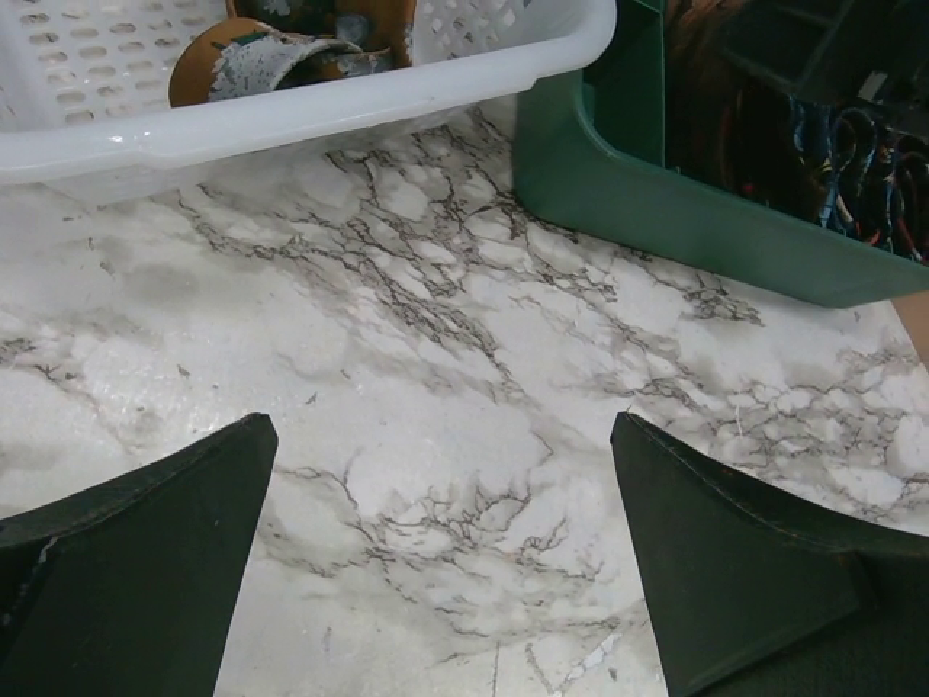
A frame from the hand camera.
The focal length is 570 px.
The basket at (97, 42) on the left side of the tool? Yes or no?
yes
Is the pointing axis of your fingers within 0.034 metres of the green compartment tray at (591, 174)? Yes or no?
no
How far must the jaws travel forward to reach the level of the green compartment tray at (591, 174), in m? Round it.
0.16 metres
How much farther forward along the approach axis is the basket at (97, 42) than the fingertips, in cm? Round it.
19 centimetres
